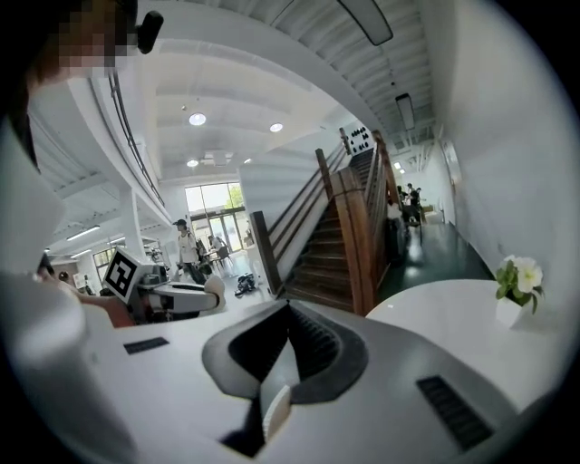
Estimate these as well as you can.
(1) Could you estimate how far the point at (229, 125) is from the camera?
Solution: The point at (229, 125) sits about 415.9 centimeters away.
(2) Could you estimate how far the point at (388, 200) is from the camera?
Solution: The point at (388, 200) sits about 207.3 centimeters away.
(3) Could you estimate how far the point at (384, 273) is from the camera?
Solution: The point at (384, 273) sits about 167.3 centimeters away.
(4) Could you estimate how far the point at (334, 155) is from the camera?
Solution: The point at (334, 155) sits about 363.3 centimeters away.
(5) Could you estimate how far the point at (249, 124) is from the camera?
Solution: The point at (249, 124) sits about 445.6 centimeters away.
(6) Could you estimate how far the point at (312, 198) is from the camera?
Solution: The point at (312, 198) sits about 275.8 centimeters away.
